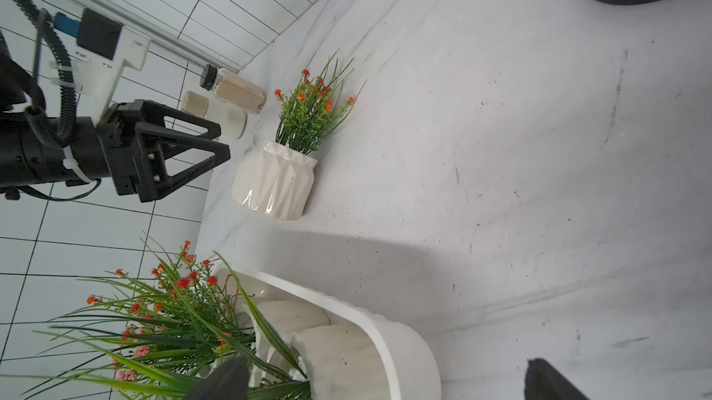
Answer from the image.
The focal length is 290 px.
* **gap fingertips the sixth potted gypsophila @ (275, 178):** 0.32 m
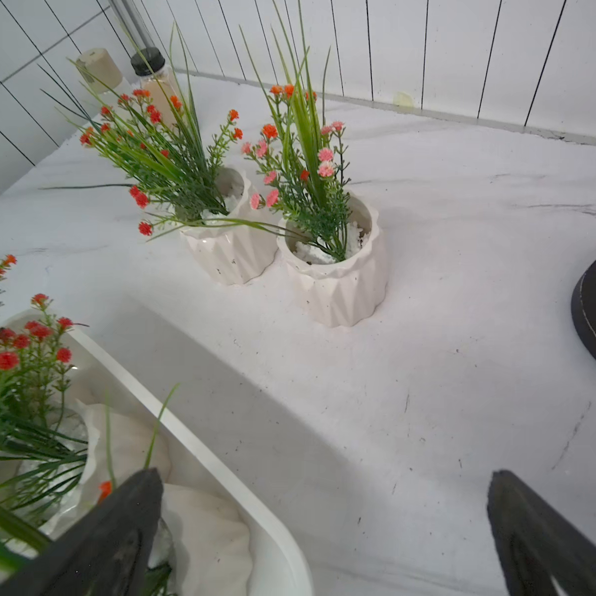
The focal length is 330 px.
* **gap fingertips the pot @ (340, 290):** 0.18 m
